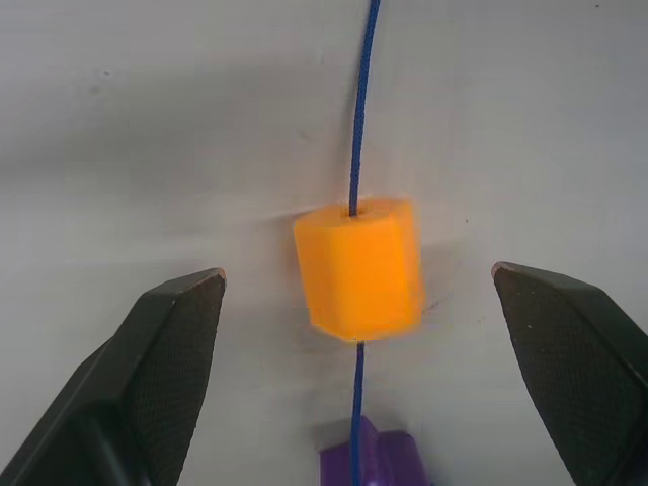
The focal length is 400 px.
Question: Depth of the yellow block seen at column 359, row 267 from the viewer?
1) 0.176 m
2) 0.096 m
Answer: 2

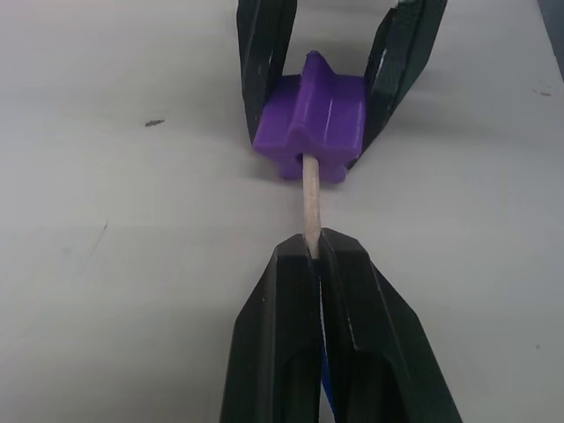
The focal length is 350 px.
Question: Depth of the purple block seen at column 313, row 127 from the viewer?
1) 0.171 m
2) 0.106 m
3) 0.066 m
Answer: 2

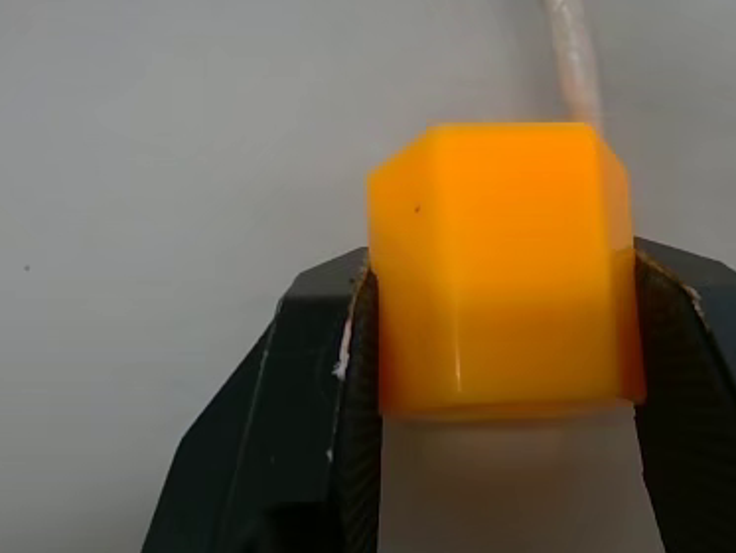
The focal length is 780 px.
Question: Depth of the spot at column 735, row 36 from the viewer?
1) 0.233 m
2) 0.505 m
3) 1.097 m
4) 0.107 m
Answer: 4

